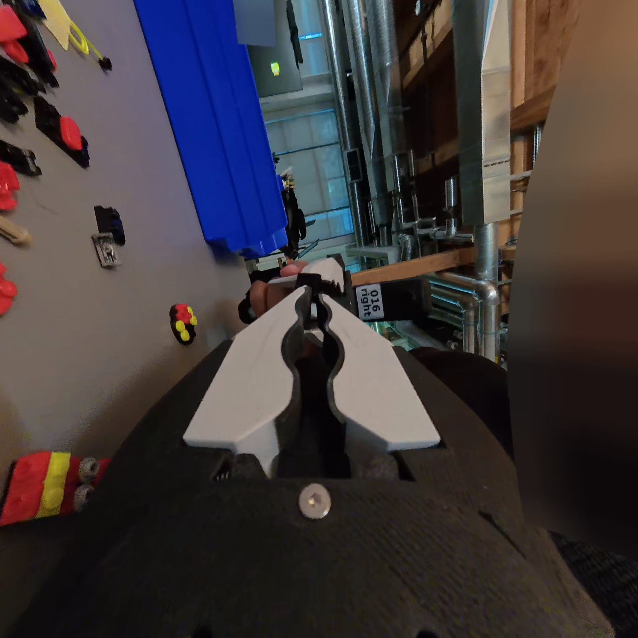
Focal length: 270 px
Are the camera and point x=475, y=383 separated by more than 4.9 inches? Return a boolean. True
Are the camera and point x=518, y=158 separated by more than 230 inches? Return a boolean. False
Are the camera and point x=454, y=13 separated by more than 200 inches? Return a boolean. False
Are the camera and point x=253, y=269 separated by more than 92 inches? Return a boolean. True
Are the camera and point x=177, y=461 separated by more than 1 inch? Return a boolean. True
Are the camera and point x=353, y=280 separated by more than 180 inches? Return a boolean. False
